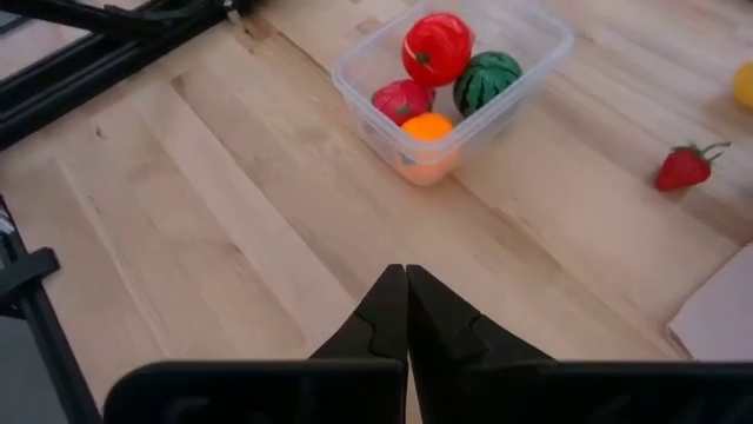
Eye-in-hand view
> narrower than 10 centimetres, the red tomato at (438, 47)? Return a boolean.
True
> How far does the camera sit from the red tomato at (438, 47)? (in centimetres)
Roughly 30.4 centimetres from the viewpoint.
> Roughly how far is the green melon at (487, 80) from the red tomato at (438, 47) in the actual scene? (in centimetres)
About 4.9 centimetres apart.
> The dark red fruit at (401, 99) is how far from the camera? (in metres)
Approximately 0.326 metres.
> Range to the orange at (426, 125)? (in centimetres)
Roughly 30.7 centimetres from the viewpoint.
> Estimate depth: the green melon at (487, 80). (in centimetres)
It's about 31.4 centimetres away.
